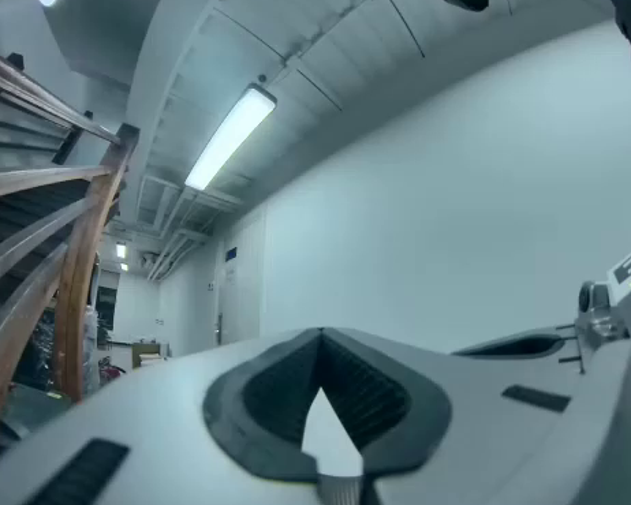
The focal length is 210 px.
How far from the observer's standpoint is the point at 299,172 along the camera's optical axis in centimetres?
135.0

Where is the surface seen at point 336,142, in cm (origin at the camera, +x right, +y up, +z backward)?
(13.0, 67.7, -115.8)

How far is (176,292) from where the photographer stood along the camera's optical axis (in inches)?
117.99

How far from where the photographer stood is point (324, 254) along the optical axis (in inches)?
43.24

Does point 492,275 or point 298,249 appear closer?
point 492,275

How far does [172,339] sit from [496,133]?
14.206 ft

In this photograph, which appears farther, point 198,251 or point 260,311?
point 198,251

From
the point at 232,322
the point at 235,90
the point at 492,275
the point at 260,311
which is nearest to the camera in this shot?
the point at 492,275

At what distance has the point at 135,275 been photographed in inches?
123.46

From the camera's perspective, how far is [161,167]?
1.52 m

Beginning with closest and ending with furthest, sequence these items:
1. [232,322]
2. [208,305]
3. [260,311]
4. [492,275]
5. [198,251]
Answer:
1. [492,275]
2. [260,311]
3. [232,322]
4. [208,305]
5. [198,251]

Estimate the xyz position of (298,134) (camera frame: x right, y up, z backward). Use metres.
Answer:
(-0.131, 0.876, -1.383)

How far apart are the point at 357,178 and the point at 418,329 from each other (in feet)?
2.52

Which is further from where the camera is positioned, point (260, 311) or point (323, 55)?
point (260, 311)

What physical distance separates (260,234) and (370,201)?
3.046ft

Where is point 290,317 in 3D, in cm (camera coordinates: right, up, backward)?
(-14.9, -38.7, -120.9)

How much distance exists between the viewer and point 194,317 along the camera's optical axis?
2317 mm

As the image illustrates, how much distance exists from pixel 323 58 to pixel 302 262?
1.19 meters

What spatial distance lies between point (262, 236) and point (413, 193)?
1.10m

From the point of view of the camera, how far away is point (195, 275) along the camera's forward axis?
2.44 m

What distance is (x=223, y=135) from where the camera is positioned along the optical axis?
1020 mm

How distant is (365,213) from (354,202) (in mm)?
94

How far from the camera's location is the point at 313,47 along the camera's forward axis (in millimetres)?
760
